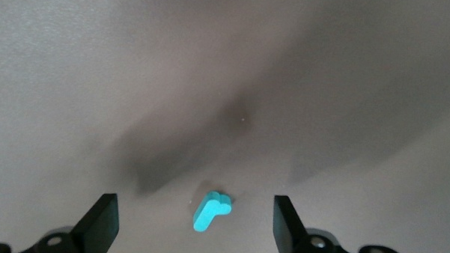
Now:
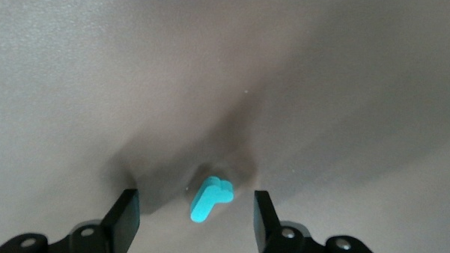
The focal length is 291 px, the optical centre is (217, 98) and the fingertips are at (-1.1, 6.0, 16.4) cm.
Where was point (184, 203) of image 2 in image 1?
[187, 214]
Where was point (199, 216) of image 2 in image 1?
[201, 226]
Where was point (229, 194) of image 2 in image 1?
[227, 206]
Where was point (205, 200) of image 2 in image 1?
[206, 212]
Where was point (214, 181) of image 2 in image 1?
[214, 196]
